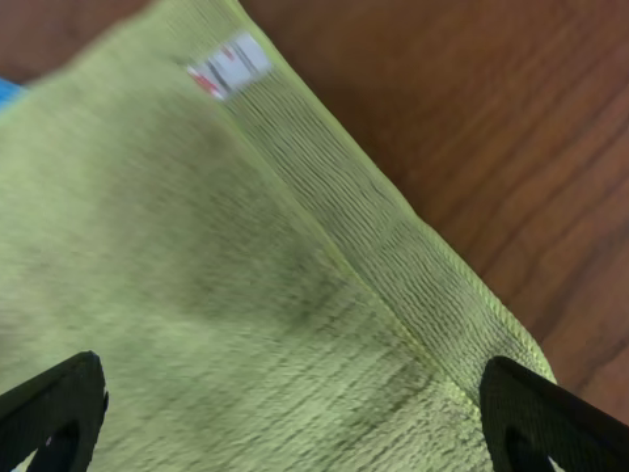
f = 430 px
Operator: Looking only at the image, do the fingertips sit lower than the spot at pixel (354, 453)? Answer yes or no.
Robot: no
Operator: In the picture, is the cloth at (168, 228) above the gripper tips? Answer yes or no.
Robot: yes
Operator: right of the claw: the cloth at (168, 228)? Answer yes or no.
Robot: no
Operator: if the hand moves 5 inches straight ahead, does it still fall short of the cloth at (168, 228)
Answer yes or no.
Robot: no
